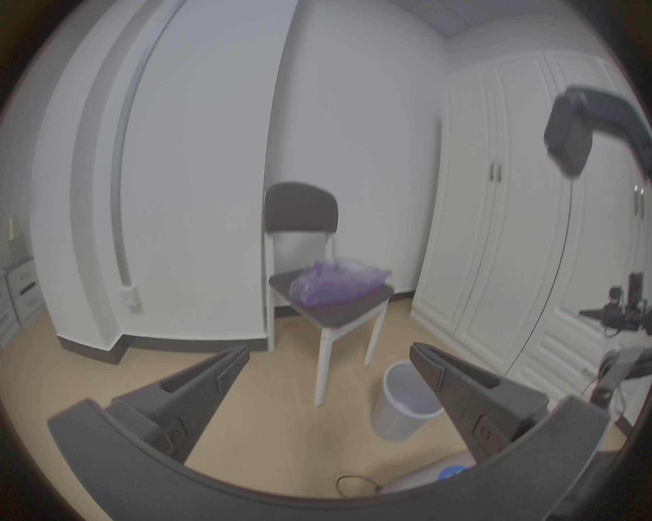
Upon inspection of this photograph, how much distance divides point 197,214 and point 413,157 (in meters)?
1.401

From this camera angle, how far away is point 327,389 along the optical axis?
0.654m

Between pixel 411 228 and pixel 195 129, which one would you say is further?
pixel 411 228

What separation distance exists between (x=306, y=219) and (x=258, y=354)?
70.0 centimetres

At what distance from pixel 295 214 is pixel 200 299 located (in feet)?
1.793

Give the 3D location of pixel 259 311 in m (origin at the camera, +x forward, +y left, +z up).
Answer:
(0.757, 0.296, -0.230)

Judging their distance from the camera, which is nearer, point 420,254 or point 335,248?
point 335,248

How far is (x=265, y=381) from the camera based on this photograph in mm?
650

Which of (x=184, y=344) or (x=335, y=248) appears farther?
(x=335, y=248)

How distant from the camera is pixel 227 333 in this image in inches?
28.71

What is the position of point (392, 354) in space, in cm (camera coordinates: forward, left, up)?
(88.2, -37.8, -52.2)

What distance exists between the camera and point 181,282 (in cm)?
60.4

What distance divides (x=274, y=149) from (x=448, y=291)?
1.309 m

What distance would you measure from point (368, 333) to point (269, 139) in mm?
1263

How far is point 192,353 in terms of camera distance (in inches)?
27.12

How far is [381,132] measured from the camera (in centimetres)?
97.3

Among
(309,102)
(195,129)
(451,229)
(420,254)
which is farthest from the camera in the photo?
(420,254)

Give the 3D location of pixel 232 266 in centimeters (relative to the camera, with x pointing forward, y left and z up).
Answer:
(66.4, 37.6, -1.9)

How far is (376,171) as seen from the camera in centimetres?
104.6

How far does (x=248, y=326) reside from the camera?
75.8 cm

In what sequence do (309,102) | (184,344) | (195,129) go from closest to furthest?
1. (195,129)
2. (184,344)
3. (309,102)

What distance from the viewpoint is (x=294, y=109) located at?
0.769 m

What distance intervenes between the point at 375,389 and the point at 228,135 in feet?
3.936
